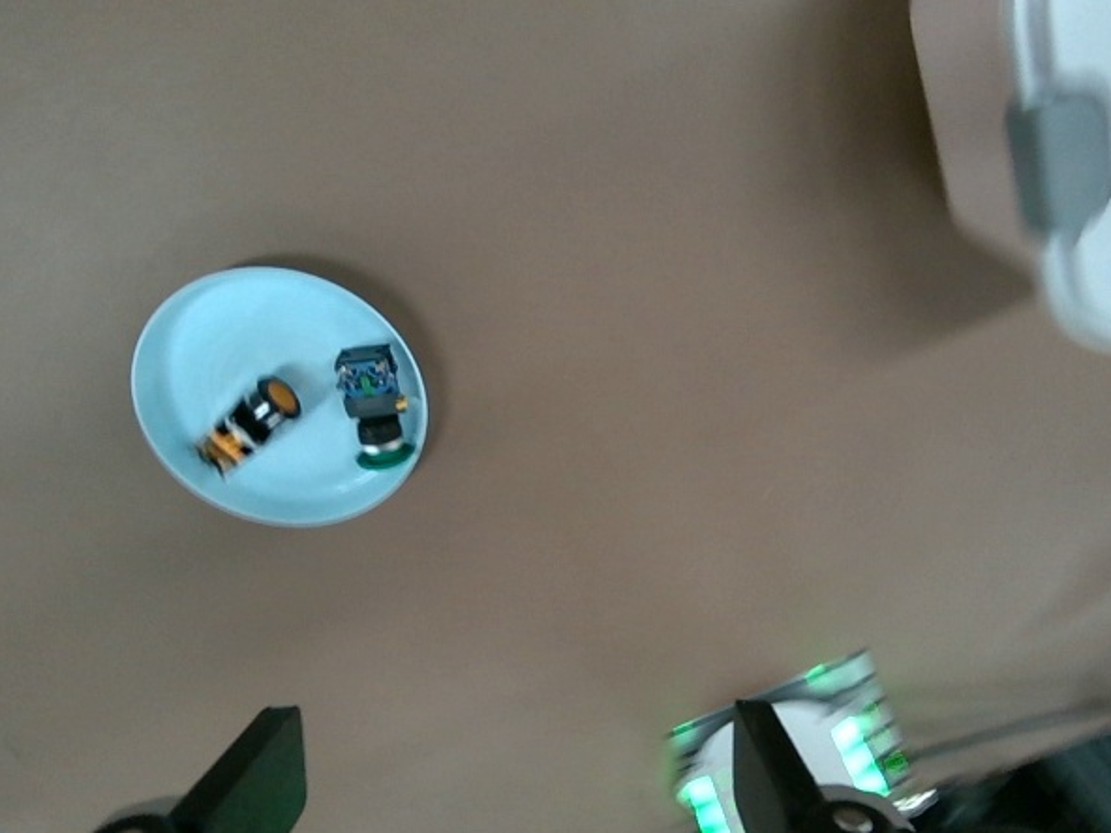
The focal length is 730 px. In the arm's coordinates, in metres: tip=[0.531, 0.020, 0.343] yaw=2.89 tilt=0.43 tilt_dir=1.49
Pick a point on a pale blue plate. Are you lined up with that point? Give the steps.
Pale blue plate: at (239, 325)
Going straight down, the gripper lands at: (506, 276)
Error right in the image ≈ -0.172 m
Error up in the image ≈ -0.022 m
Image right, in the arm's axes = (cos(yaw), sin(yaw)) = (cos(2.89), sin(2.89)) = (-0.969, 0.249)
Image up, in the arm's axes = (-sin(yaw), cos(yaw)) = (-0.249, -0.969)
Move = error right × image right + error up × image up = -0.172 × (-0.969, 0.249) + (-0.022) × (-0.249, -0.969) = (0.172, -0.022) m
Target = tip + move = (0.531, 0.020) + (0.172, -0.022) = (0.703, -0.002) m
Distance to move = √(0.172² + (-0.022)²) = 0.173 m
Lined up (within 0.02 m)? 0.173 ≥ 0.02, so no
